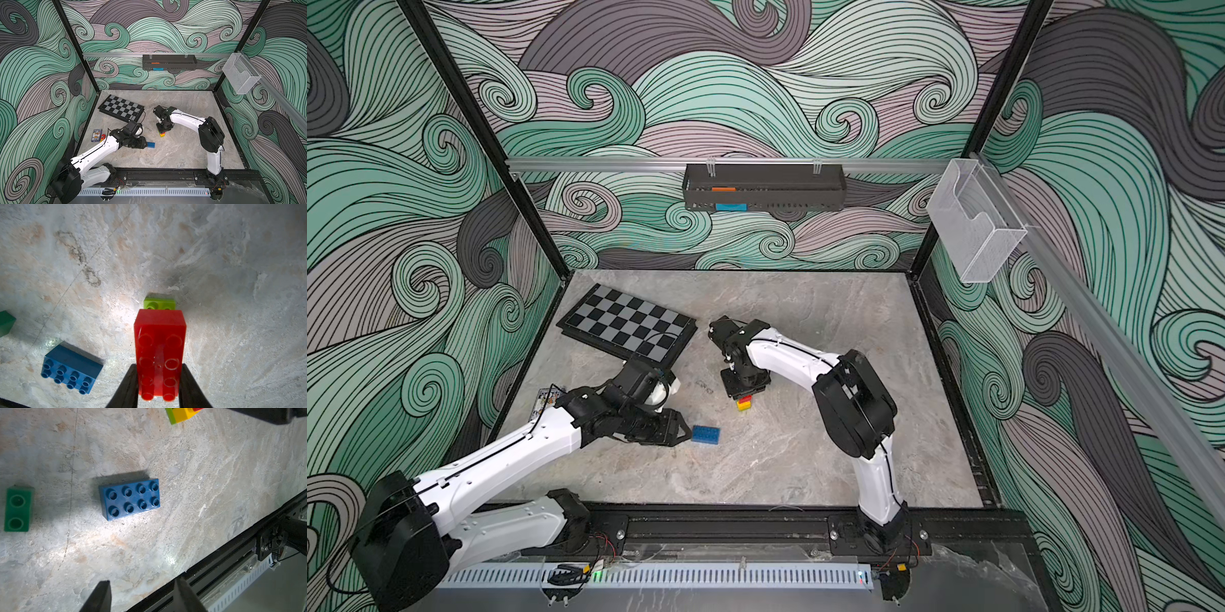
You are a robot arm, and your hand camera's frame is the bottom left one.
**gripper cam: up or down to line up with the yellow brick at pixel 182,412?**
up

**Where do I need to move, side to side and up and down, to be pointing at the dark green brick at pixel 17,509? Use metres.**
0.093 meters to the left, then 0.030 meters up

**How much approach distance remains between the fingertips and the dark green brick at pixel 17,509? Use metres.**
~0.038 meters

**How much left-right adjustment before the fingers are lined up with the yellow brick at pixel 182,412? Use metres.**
0.044 meters to the right

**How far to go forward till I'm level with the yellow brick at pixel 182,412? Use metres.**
~0.126 meters

